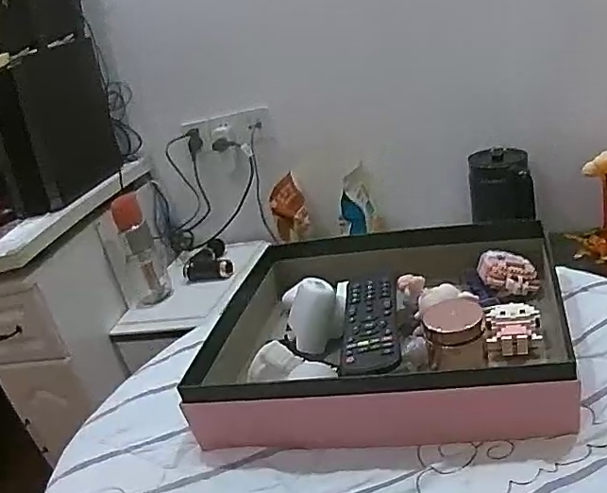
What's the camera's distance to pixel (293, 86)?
4.4 ft
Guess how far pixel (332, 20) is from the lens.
4.1 ft
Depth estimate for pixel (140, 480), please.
1.3 ft
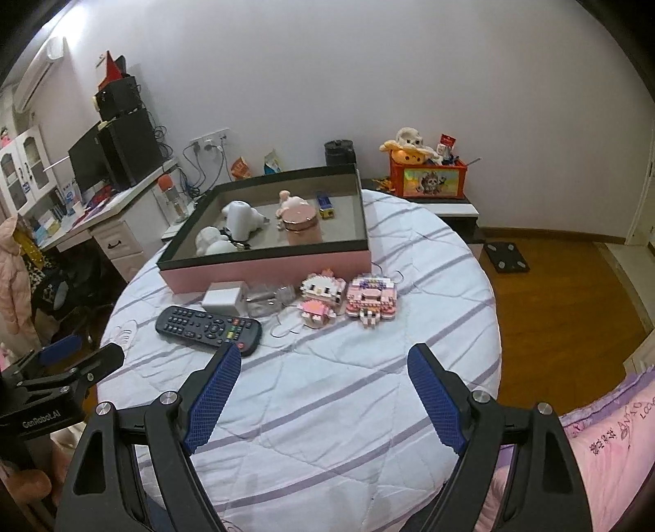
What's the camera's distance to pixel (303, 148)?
3.6 ft
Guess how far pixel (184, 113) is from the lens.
3.1 ft
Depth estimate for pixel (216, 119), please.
3.2 ft
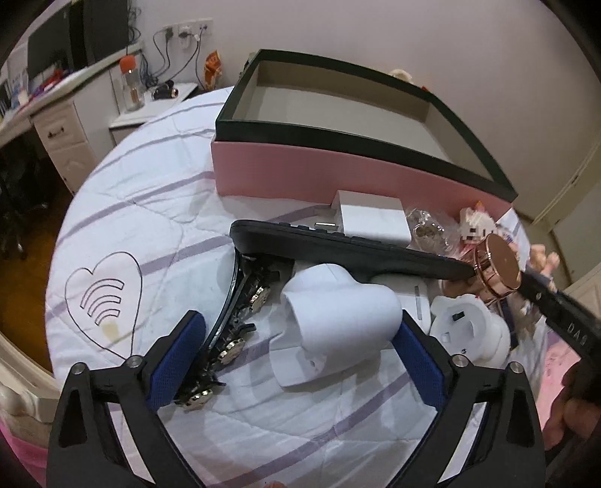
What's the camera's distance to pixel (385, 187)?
0.5 ft
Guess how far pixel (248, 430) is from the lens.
0.3 ft
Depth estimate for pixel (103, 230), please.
0.4 ft
